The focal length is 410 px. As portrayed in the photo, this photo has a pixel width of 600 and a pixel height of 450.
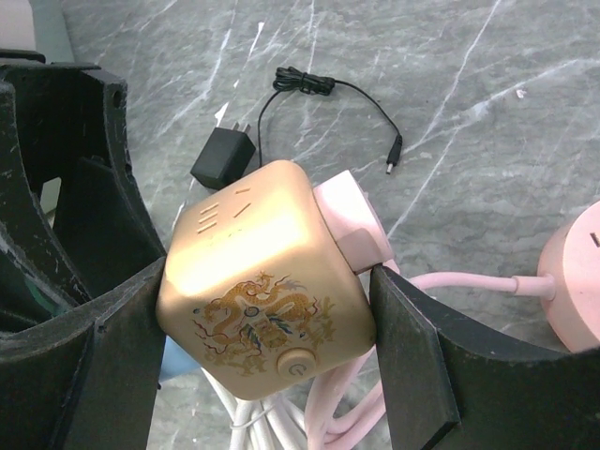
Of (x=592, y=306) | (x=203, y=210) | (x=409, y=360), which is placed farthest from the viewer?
(x=592, y=306)

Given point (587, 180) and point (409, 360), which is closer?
point (409, 360)

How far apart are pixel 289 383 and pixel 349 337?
0.025m

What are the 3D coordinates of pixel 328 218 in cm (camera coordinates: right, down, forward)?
(0.9, -0.2, 13.4)

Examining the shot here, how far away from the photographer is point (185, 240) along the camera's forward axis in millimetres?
134

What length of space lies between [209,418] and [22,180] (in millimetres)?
213

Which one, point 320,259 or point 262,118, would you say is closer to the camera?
point 320,259

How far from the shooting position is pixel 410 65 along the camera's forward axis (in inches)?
13.92

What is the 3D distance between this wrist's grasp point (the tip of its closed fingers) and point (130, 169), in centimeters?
8.6

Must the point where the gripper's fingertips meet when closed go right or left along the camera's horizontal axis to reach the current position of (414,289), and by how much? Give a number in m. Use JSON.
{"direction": "right", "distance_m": 0.041}

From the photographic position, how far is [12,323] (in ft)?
0.437

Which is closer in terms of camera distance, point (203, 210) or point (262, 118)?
point (203, 210)

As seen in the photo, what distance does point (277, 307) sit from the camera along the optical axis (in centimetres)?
11.8

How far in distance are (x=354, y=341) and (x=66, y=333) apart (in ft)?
0.262

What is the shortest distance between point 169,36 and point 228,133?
0.226 metres

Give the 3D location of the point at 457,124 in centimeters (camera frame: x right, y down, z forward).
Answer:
(12.1, -7.8, 31.5)

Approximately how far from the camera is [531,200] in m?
0.273

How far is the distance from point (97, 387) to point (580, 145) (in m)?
0.317

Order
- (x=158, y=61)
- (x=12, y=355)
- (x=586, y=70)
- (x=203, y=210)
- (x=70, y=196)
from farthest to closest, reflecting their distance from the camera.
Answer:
(x=158, y=61) → (x=586, y=70) → (x=70, y=196) → (x=203, y=210) → (x=12, y=355)

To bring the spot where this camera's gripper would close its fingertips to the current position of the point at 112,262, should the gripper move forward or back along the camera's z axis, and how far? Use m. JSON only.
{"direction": "forward", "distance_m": 0.035}

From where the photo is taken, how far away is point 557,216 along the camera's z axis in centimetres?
26.3

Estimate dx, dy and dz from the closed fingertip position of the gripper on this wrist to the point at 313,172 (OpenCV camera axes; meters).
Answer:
(0.020, -0.061, 0.186)

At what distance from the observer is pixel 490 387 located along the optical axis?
64 mm

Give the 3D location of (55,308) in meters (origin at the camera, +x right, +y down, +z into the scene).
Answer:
(-0.081, 0.028, 0.132)

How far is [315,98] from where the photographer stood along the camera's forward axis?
371mm

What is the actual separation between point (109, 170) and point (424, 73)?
277 mm

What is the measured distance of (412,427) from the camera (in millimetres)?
102
